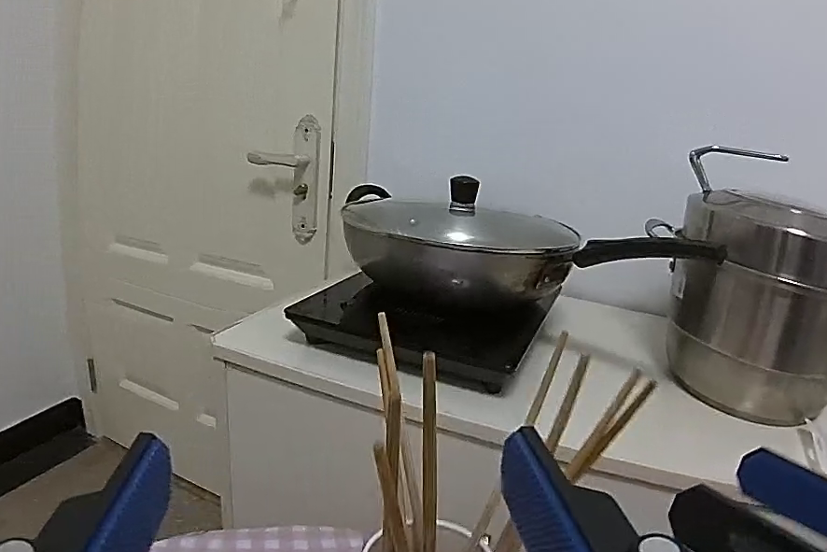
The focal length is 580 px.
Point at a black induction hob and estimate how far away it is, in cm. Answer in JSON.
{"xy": [417, 326], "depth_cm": 66.1}
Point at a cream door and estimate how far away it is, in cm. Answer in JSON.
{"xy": [221, 125], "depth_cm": 121.2}
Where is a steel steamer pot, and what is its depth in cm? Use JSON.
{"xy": [777, 312], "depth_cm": 48.6}
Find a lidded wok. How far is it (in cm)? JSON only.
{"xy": [464, 251], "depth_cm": 62.1}
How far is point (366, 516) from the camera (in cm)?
63.1
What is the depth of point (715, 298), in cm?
55.0
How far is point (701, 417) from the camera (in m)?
0.54
